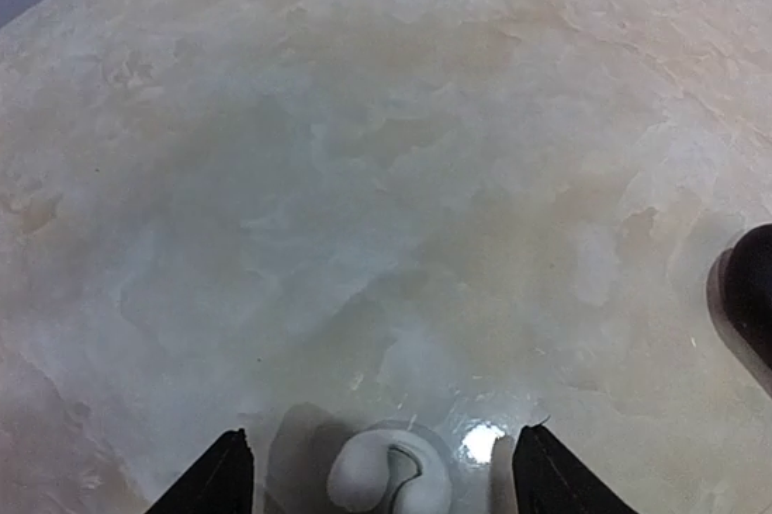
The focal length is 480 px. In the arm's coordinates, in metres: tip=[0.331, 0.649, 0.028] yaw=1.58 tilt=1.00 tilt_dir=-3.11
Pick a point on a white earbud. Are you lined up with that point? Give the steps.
White earbud: at (357, 478)
Where the gripper would land, going straight down: (385, 458)
Gap right in the image ≈ -0.006 m
Gap up in the image ≈ -0.005 m
Image right, in the arm's axes = (cos(yaw), sin(yaw)) = (cos(1.58), sin(1.58)) = (-0.009, 1.000)
Image up, in the arm's axes = (-sin(yaw), cos(yaw)) = (-1.000, -0.009)
Move = gap right × image right + gap up × image up = -0.006 × (-0.009, 1.000) + (-0.005) × (-1.000, -0.009) = (0.005, -0.006) m
Target = tip + move = (0.331, 0.649) + (0.005, -0.006) = (0.336, 0.643) m
Length of the move = √(0.005² + (-0.006)²) = 0.008 m
Lined up (within 0.02 m)? 0.008 < 0.02, so yes
